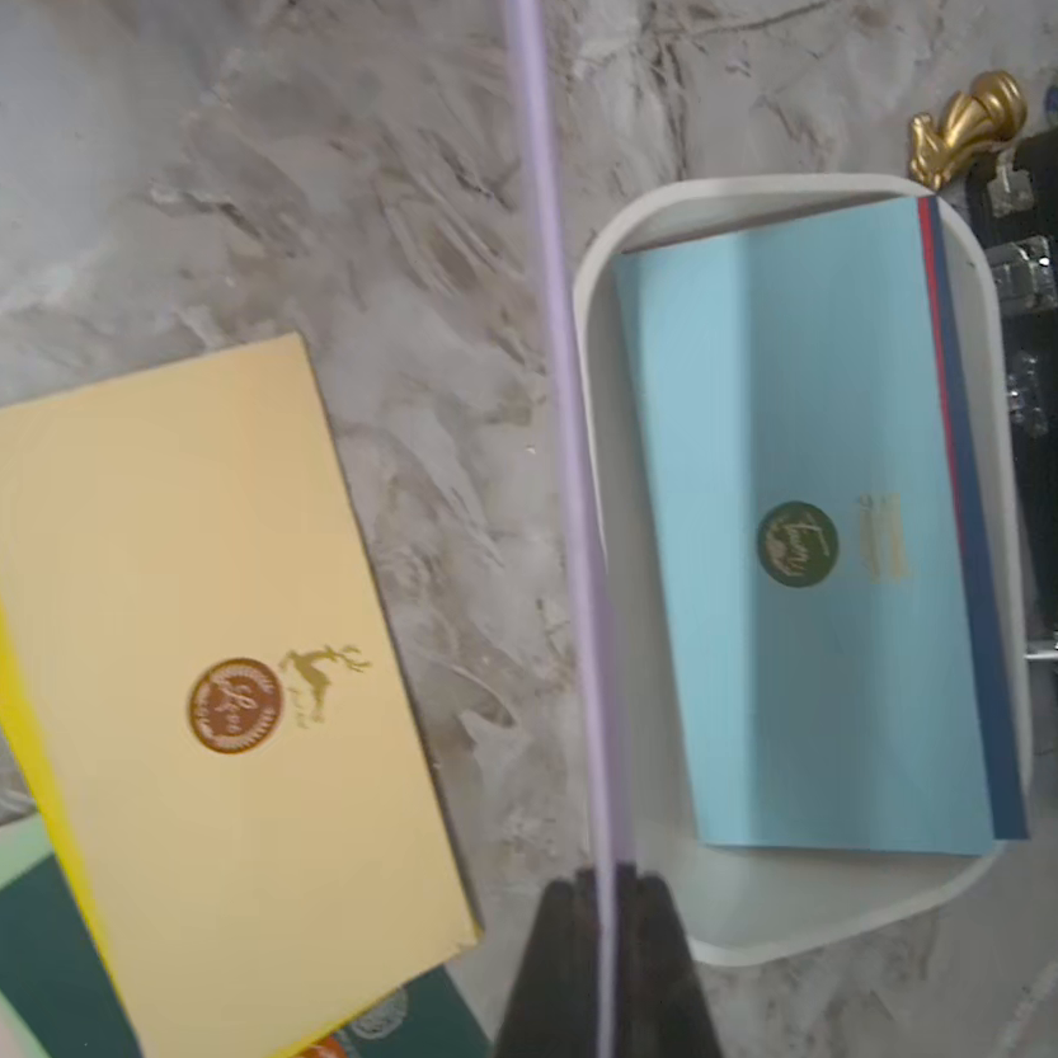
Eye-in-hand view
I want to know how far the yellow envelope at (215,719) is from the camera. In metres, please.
0.296
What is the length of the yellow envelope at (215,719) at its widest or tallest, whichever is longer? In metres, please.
0.228
